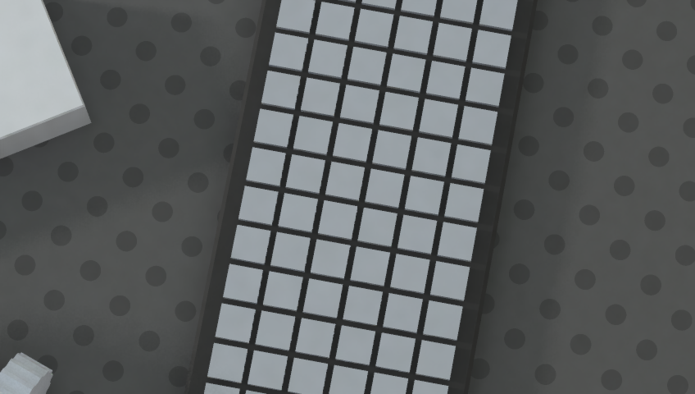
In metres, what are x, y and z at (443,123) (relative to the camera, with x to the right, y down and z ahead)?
(0.046, -0.035, 1.326)

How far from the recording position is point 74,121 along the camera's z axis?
132.6cm

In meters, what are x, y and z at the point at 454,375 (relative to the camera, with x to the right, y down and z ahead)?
(0.050, 0.083, 1.304)

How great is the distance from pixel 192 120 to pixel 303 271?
9.5 centimetres

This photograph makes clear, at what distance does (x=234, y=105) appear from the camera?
1.345 meters

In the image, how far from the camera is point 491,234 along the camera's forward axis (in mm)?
1318

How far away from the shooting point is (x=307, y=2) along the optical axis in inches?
52.67

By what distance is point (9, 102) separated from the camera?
1309mm

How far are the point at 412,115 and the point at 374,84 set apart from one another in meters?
0.024

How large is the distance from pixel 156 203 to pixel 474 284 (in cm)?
15.7

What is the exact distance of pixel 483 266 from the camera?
1314mm

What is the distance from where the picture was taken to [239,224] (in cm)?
131.8

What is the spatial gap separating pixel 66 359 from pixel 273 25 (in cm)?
18.7

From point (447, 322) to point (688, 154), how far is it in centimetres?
14.5

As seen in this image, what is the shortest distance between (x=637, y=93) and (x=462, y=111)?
8.7 cm

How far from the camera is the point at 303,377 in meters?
1.300

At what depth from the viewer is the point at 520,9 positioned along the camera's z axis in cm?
134.0

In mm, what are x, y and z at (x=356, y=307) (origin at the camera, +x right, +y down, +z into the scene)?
(4, 51, 1307)
